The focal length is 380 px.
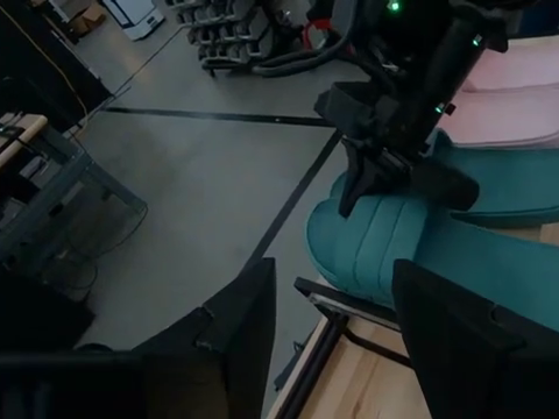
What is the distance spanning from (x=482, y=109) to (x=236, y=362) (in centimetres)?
45.1

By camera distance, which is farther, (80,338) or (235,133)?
(235,133)

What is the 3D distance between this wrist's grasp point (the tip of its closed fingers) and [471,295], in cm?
3.9

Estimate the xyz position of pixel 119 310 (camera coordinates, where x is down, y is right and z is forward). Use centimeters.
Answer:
(55.8, -88.3, 212.8)

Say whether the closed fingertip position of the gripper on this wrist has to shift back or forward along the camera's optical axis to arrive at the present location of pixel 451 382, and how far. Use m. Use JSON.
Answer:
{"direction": "back", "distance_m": 0.037}

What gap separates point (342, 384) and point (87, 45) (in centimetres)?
617.6

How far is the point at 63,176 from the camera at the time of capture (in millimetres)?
2239

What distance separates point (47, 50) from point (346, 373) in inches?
175.53

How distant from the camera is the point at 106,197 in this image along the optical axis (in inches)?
113.46

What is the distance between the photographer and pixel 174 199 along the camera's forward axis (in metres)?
2.57

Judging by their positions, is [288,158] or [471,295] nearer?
[471,295]

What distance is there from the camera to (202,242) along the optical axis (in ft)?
7.09

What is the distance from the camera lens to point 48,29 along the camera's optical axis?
3826 mm

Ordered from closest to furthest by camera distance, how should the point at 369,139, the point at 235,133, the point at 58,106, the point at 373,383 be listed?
the point at 369,139
the point at 373,383
the point at 235,133
the point at 58,106

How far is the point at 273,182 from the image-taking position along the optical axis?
2.21 metres

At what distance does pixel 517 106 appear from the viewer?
0.40 m

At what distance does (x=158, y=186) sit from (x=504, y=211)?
2.66m

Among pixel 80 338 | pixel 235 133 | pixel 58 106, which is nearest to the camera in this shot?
pixel 80 338

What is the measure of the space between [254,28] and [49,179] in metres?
1.71

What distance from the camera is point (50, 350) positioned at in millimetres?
2016

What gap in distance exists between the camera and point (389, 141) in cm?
30.8

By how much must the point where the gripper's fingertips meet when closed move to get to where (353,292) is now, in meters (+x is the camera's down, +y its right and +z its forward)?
(0.051, 0.047, 0.211)

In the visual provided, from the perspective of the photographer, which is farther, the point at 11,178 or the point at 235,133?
the point at 235,133

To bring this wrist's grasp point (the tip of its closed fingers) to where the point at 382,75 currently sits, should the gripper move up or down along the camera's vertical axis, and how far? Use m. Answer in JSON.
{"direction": "up", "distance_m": 0.128}

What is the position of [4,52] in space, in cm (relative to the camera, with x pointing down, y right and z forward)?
(-142.4, -249.6, 355.9)

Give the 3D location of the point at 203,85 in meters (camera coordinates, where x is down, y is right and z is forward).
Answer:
(-1.145, -0.698, 3.530)

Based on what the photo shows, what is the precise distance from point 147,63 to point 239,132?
8.731 feet
